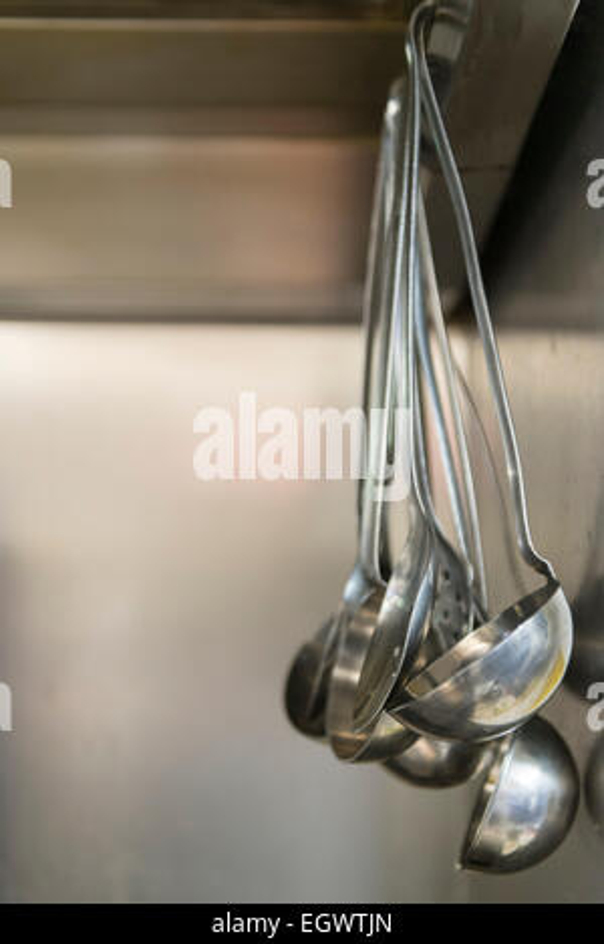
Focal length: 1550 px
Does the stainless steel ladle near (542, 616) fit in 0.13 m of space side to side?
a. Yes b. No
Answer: a.
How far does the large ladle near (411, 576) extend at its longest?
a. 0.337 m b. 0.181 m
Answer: a.
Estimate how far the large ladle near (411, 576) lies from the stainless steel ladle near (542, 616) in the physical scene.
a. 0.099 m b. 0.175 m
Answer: a.
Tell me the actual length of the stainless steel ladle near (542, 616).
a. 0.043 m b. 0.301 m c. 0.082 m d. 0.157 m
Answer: b.
